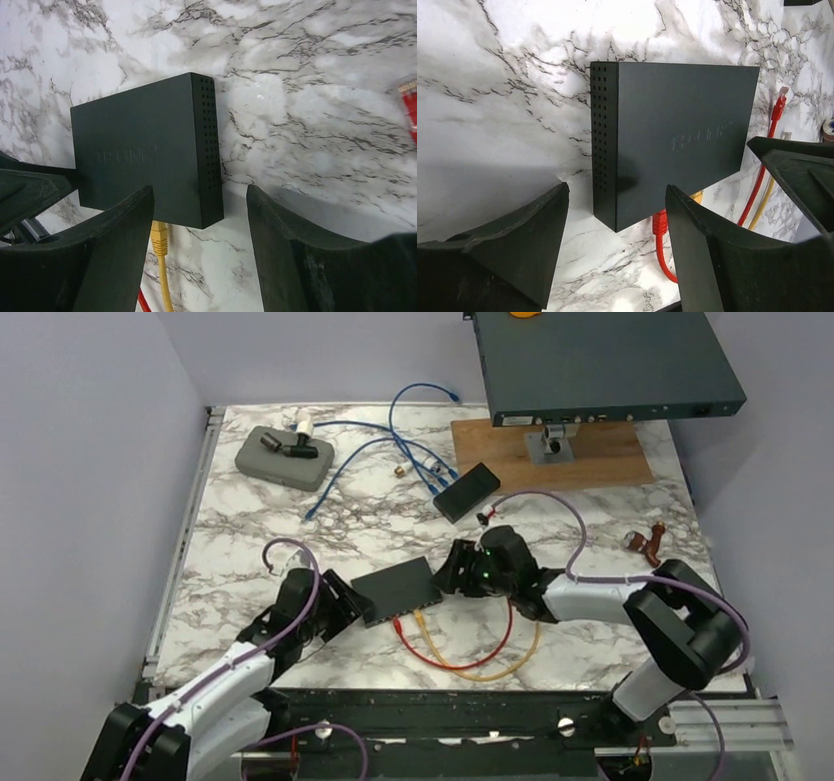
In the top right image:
Operator: How far should the end effector advance along its axis to be level with the red plug at x=659, y=223?
Robot: about 0.9 centimetres
Operator: distance left right from fingers to the red plug at x=659, y=223?
Robot: right: 3.2 centimetres
